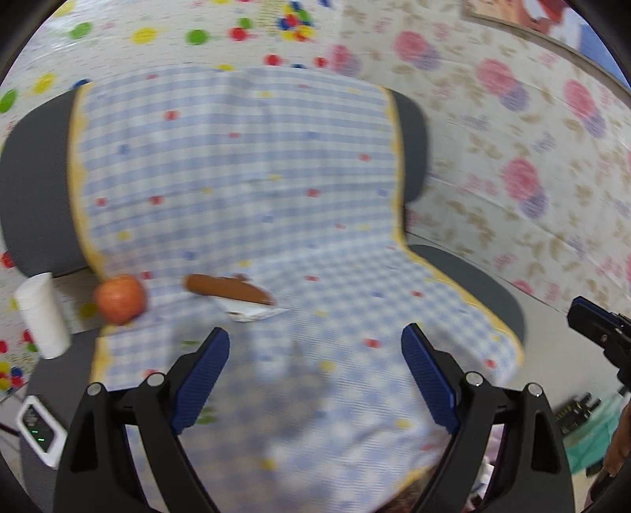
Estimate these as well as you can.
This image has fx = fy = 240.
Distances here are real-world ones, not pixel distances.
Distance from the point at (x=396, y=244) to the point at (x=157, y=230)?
The distance is about 457 mm.
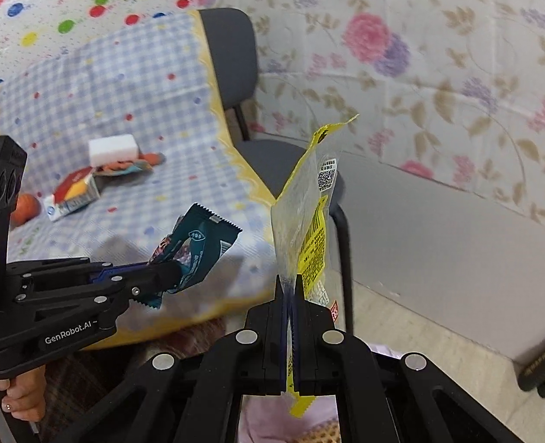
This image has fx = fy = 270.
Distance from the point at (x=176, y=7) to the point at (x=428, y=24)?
The distance is about 789 mm.
